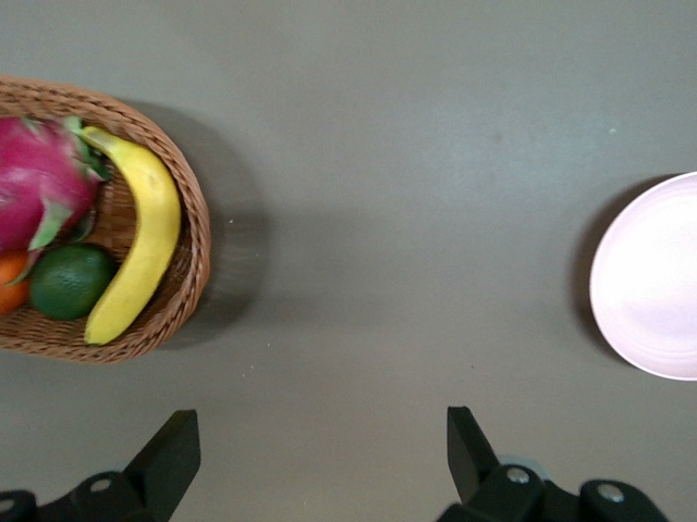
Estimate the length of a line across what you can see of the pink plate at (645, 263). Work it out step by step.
Actual span ≈ 16.8 cm
Edges: (643, 194), (643, 369)
Span in pixels = 369 - 194 = 175 px
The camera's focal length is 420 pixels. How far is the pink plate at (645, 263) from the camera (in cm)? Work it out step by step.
Distance from the camera = focal length × actual span / span in pixels = 420 × 16.8 / 175 = 40.3 cm
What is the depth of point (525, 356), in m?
0.43
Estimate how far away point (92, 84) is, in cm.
41.2
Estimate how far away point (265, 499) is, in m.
0.47
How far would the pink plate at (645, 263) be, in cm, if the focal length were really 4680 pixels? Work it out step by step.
Distance from the camera = focal length × actual span / span in pixels = 4680 × 16.8 / 175 = 449.3 cm
